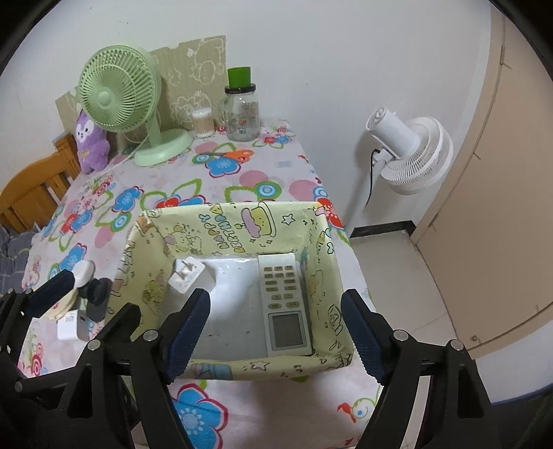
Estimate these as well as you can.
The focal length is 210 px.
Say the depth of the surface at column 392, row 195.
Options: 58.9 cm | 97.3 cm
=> 97.3 cm
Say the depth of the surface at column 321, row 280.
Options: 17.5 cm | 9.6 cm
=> 17.5 cm
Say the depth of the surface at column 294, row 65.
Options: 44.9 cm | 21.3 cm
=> 44.9 cm
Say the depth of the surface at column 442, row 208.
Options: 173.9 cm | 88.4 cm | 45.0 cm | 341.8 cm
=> 88.4 cm
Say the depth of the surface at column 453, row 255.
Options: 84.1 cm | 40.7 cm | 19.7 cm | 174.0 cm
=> 84.1 cm
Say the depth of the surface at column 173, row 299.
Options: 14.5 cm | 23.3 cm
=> 23.3 cm
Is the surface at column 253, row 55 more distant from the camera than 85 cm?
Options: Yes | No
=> No
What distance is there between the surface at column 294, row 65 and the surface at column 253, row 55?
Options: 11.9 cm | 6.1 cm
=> 11.9 cm
